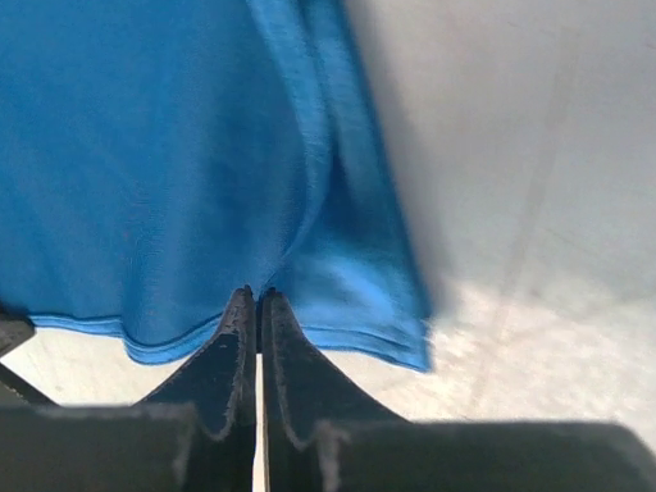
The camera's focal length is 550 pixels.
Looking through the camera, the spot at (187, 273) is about 187 millimetres away.
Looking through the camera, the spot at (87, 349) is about 280 millimetres away.
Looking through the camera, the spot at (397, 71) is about 121 millimetres away.
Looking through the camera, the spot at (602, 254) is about 121 millimetres away.
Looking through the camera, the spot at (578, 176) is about 115 millimetres away.
